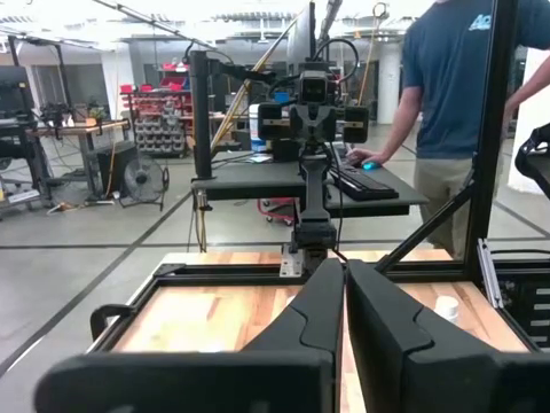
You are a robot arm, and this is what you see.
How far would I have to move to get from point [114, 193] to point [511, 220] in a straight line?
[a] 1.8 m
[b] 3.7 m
[b]

